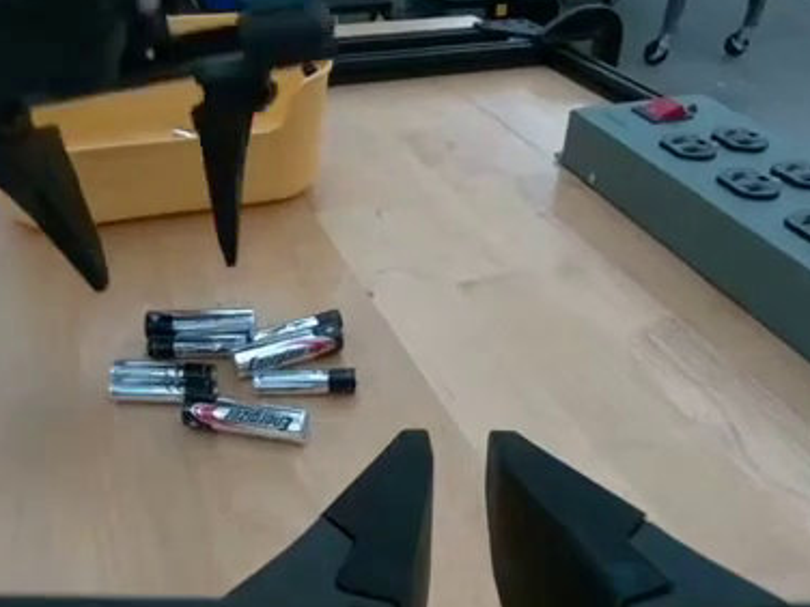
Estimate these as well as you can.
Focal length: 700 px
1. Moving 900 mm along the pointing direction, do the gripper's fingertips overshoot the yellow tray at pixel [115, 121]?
Yes.
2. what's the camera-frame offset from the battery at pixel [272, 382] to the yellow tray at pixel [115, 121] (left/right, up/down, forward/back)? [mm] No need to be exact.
Left: 140 mm, then up: 164 mm, then forward: 184 mm.
